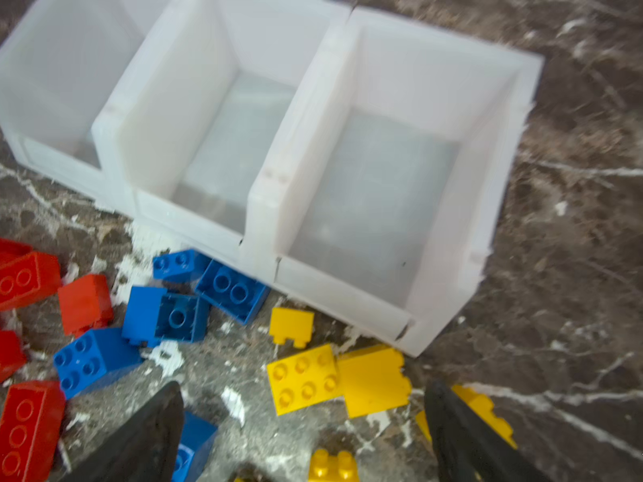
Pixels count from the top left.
Pixel (620, 50) has a depth from the camera of 263 mm.
The small yellow brick @ (331, 464) and the yellow legos @ (303, 378) are 54 mm apart.
The range from the camera to the small yellow brick @ (331, 464) is 182 mm.
In this image, the depth of pixel (70, 421) is roughly 203 mm.
